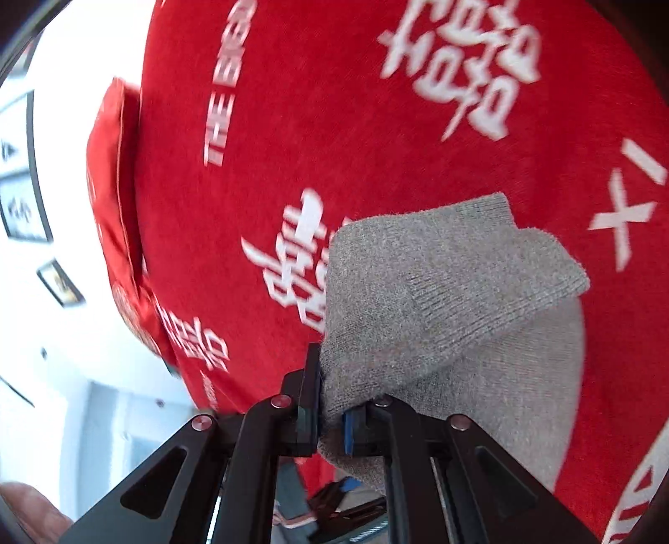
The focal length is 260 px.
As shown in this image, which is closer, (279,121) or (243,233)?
(279,121)

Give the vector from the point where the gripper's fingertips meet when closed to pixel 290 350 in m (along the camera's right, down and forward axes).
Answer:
(-0.071, 0.090, 0.353)

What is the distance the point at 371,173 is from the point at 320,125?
0.077m

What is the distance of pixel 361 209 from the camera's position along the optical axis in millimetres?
288

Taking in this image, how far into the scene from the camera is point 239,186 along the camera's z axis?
31.3 cm

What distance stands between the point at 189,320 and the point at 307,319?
1.128 ft

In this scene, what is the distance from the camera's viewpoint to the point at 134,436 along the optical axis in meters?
1.954

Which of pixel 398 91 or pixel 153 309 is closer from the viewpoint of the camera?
pixel 398 91

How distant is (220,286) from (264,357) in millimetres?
191

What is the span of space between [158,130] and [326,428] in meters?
0.446

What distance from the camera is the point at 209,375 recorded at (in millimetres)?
733

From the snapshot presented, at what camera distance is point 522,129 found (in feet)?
0.539

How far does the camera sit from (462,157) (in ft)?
0.698

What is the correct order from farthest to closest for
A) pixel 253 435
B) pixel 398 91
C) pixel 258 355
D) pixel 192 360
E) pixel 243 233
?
pixel 192 360 → pixel 258 355 → pixel 243 233 → pixel 398 91 → pixel 253 435

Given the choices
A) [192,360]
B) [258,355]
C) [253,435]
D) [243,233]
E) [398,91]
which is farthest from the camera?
[192,360]

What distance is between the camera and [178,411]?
2.270 m

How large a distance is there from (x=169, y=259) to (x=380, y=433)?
51.9 cm

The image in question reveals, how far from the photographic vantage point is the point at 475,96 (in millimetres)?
168

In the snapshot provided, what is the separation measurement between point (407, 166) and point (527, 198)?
0.445 feet

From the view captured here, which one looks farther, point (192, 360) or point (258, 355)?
point (192, 360)

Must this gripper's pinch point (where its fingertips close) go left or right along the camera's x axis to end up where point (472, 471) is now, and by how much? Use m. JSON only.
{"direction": "right", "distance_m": 0.035}

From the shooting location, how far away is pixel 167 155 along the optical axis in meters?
0.311

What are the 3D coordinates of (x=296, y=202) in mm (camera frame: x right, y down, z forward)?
(-38, -101, 307)

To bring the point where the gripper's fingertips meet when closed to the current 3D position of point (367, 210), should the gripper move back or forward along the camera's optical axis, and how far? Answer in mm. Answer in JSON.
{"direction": "forward", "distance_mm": 157}

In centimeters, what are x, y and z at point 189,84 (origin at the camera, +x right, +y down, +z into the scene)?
(-18.8, -27.2, 23.2)

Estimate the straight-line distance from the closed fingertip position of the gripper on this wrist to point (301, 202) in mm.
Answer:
225

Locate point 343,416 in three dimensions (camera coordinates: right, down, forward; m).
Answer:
(0.006, 0.045, 0.079)
